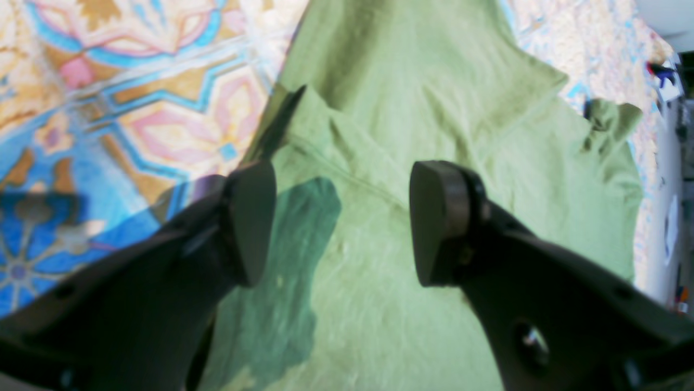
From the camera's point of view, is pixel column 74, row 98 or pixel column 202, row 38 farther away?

Pixel column 202, row 38.

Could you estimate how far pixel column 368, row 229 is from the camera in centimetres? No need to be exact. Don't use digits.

Twenty centimetres.

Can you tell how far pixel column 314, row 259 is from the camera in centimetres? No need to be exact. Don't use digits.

Seventeen centimetres.

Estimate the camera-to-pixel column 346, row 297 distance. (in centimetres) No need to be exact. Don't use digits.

Nineteen centimetres.

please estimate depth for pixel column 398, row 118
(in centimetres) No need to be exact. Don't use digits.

Twenty-one centimetres.

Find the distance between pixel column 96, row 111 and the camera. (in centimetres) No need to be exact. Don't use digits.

Twelve centimetres.

